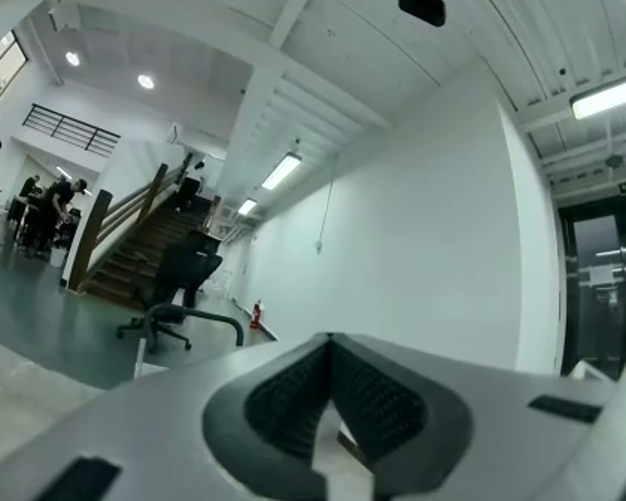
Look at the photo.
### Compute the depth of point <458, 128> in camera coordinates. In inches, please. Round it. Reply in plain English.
From the lens, point <458, 128> is about 46 in away.

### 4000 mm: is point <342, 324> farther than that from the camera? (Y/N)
N

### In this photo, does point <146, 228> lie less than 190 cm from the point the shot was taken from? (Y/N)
N

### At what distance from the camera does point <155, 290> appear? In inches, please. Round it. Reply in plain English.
The range from the camera to point <155, 290> is 64 in.

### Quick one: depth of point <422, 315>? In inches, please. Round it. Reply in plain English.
Point <422, 315> sits 46 in from the camera.

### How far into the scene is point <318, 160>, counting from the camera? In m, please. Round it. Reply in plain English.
Seen from the camera, point <318, 160> lies at a depth of 2.93 m.

